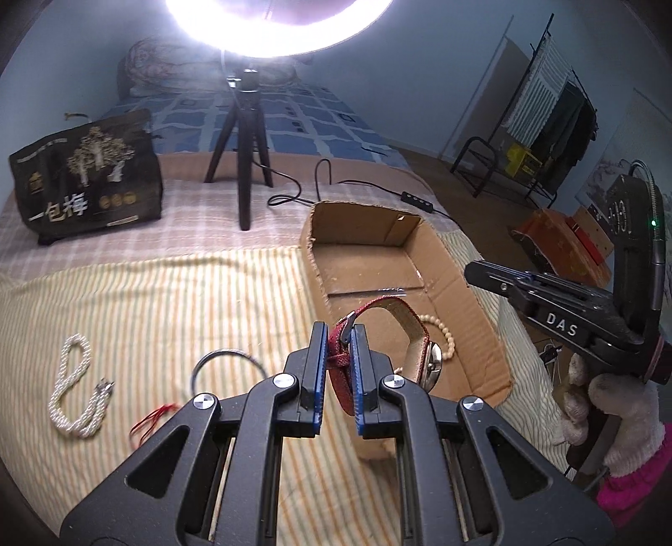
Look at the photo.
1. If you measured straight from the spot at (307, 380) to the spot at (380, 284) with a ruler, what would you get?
24.5 centimeters or so.
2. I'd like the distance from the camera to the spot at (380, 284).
It's about 31.3 centimeters away.
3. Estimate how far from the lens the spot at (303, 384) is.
Looks like 7.6 centimeters.
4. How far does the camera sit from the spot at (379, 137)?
Looks like 80.9 centimeters.
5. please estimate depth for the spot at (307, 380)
I'd estimate 7.7 centimeters.
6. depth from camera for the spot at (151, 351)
18.2 centimeters, roughly.
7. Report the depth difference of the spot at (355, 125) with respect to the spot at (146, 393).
Close to 67.4 centimeters.
